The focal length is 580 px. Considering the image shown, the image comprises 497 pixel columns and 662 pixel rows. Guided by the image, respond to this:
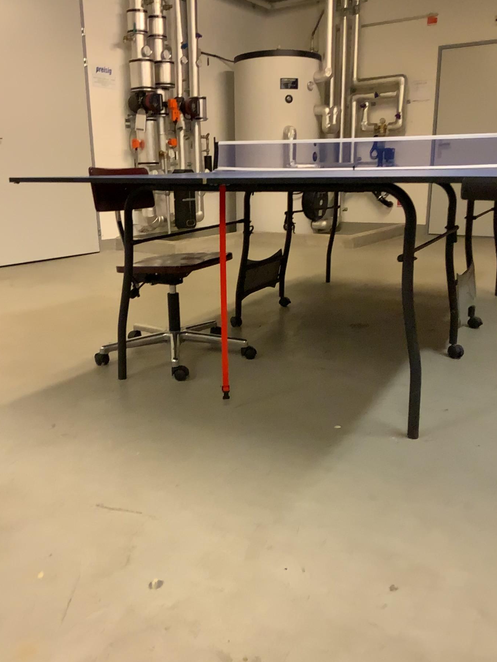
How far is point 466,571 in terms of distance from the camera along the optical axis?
1146 millimetres

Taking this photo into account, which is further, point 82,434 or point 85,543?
point 82,434

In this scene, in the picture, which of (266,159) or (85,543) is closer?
(85,543)

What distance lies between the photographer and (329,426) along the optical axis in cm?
181

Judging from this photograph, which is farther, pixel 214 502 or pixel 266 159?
pixel 266 159

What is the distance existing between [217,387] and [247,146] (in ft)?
4.83

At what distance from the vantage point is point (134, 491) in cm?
144

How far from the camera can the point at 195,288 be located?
10.5 ft

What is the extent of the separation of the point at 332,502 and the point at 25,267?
4080 mm

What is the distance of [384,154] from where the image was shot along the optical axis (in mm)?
2673

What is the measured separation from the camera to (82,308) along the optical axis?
3.36m

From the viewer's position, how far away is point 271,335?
2779mm

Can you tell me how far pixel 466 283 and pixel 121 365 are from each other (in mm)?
1682

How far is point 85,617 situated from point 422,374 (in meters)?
1.58

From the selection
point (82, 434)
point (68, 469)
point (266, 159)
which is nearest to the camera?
point (68, 469)

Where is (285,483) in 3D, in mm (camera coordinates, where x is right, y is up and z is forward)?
(94, -388, 1482)

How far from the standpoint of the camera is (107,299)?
3562 millimetres

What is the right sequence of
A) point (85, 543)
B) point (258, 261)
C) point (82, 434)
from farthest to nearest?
1. point (258, 261)
2. point (82, 434)
3. point (85, 543)

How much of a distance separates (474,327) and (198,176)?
1653 mm

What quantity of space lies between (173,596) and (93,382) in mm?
1221

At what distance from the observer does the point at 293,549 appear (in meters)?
1.22

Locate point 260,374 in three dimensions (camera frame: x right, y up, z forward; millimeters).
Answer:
(48, -167, 2260)

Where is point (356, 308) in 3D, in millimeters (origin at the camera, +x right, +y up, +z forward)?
(608, 128, 3268)
